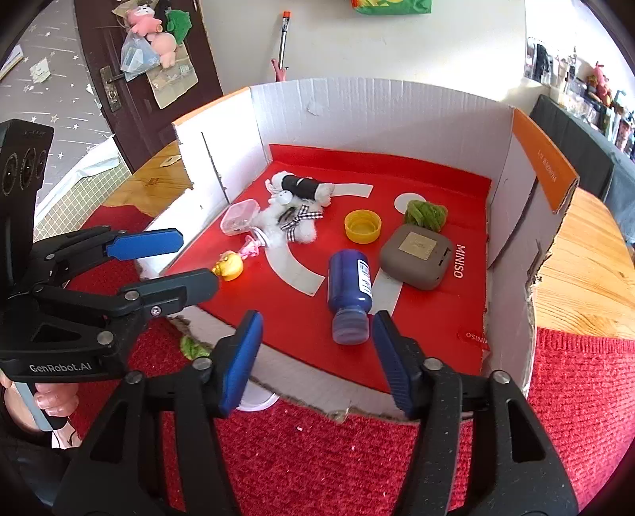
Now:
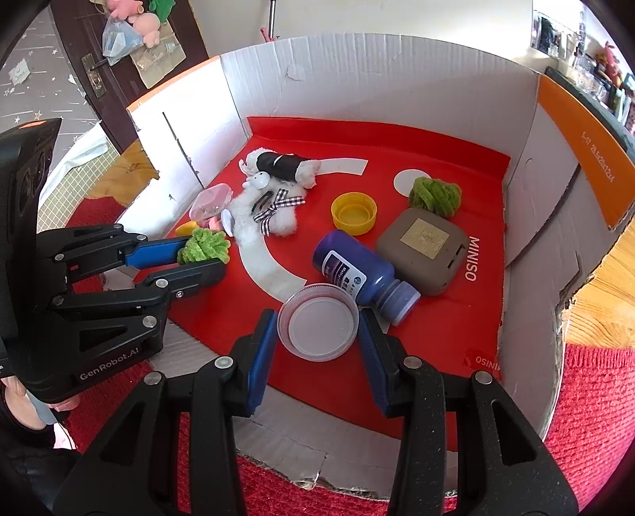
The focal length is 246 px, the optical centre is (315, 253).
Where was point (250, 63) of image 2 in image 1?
[276, 97]
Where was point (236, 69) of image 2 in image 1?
[263, 101]
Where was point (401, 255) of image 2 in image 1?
[401, 255]
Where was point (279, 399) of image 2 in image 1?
[305, 368]
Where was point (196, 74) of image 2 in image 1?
[229, 101]
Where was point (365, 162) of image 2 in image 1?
[371, 186]
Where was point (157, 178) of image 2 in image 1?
[191, 188]
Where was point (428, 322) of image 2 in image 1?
[424, 307]
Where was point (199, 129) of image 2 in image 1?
[229, 150]
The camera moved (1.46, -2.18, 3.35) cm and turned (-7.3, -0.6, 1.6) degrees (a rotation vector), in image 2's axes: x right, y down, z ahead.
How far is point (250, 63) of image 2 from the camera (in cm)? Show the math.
Same point in image 1: (276, 97)
Lens distortion: too large to triangulate
Depth ≈ 17.3 cm
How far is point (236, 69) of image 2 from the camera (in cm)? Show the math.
Same point in image 1: (263, 101)
Lens distortion: too large to triangulate
Depth ≈ 18.0 cm
